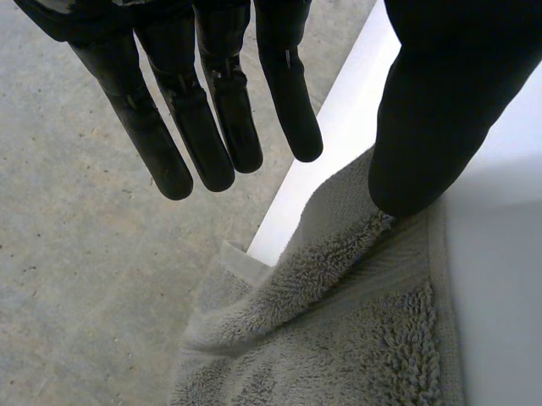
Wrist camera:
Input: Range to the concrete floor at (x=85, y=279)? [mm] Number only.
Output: 375
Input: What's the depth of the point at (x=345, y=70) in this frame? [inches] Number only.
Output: 19.9
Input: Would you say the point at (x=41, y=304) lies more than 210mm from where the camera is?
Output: Yes.
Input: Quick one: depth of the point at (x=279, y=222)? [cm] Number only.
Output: 35.5
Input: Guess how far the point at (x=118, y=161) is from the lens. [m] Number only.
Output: 0.415
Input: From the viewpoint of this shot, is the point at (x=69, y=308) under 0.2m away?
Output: No.
